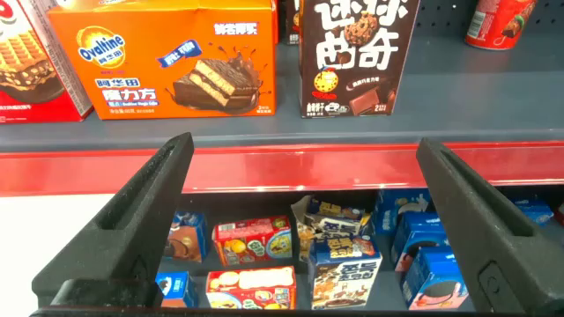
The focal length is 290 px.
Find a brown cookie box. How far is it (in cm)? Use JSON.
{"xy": [353, 57], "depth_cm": 25.0}
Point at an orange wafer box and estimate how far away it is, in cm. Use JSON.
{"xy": [163, 57], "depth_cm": 25.1}
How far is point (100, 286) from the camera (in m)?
0.064
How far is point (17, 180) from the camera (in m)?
0.250
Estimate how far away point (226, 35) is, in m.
0.238
